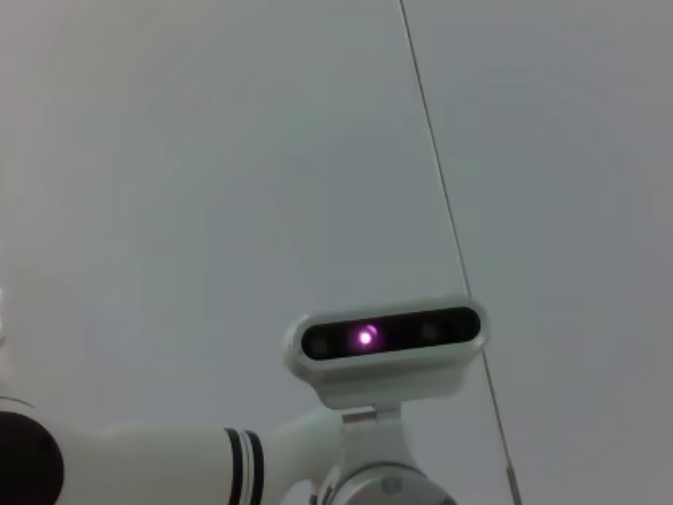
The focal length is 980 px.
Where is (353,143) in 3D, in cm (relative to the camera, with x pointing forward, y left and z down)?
(82.8, -1.4, -9.2)

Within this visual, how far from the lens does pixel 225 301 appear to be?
2.744 ft

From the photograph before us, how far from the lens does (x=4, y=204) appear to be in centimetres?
86.3

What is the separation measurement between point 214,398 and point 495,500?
0.826 ft

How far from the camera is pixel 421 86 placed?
2.698 ft

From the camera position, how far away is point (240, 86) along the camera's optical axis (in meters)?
0.841

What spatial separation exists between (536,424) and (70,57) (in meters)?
0.506

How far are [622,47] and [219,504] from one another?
0.500 meters

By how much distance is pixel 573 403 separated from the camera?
0.803m

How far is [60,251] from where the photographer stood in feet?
2.806

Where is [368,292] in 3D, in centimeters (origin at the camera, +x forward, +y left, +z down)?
(82.3, -2.7, 3.3)

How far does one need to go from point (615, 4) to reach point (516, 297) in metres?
0.250

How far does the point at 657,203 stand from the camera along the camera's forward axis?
2.625 feet

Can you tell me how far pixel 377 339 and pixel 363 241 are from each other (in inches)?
13.21

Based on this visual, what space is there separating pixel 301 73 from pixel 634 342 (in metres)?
0.355

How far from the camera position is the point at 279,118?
0.836 m

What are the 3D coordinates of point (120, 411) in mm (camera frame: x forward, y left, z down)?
(841, 186, 137)

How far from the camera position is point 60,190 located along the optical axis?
0.857 metres
